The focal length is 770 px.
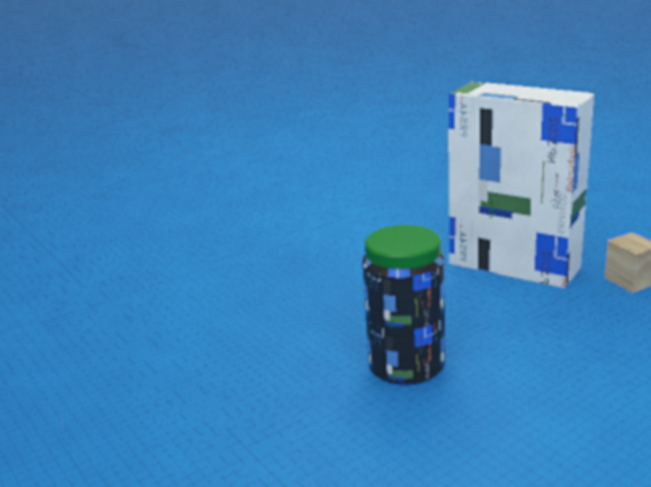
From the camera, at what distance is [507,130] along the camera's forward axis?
85.6 cm

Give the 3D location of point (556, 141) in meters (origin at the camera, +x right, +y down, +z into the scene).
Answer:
(0.253, -0.113, 0.828)

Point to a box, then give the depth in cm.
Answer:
(519,180), 87.1 cm

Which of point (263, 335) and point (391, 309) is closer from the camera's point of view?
point (391, 309)

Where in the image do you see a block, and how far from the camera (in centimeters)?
[632, 262], 85.5 centimeters

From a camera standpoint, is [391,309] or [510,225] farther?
[510,225]

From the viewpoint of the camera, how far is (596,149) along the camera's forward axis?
1339 millimetres

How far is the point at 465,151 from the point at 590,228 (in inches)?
10.28

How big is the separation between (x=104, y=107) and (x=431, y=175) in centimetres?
87.4

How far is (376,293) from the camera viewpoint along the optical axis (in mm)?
707

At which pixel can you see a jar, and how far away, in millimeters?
(405,303), 698 millimeters

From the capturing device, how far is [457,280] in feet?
3.051

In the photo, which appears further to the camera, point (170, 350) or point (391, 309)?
point (170, 350)

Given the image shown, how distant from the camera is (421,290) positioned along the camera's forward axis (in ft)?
2.280

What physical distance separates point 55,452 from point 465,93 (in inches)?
21.95

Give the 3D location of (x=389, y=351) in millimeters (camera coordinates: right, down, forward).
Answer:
(61, 102, 725)

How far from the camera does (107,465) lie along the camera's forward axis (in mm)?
680

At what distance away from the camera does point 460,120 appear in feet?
2.903

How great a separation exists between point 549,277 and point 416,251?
282mm

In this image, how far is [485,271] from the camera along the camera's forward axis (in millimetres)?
945
